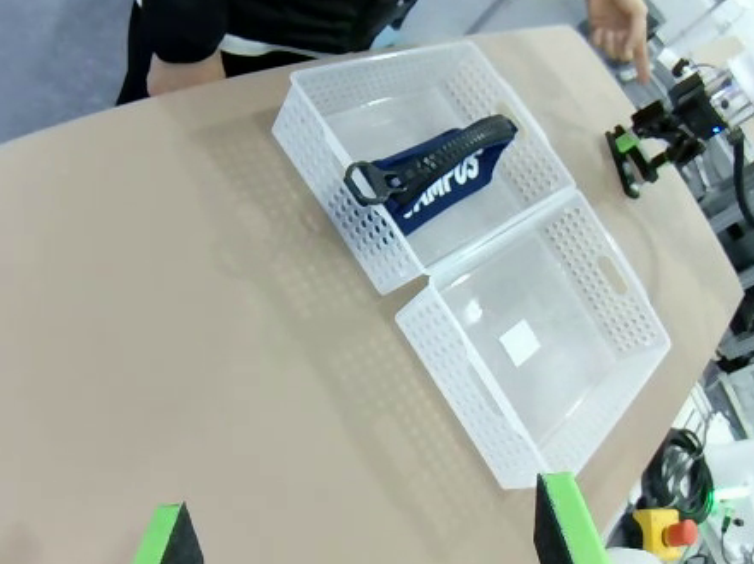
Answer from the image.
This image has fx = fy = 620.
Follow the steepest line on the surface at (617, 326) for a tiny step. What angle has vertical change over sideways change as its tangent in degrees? 83°
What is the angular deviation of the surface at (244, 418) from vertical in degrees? 90°
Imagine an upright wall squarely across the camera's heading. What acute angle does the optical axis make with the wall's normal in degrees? 49°
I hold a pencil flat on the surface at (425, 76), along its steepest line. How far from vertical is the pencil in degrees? 12°
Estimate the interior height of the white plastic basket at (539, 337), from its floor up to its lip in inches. 2.7 inches
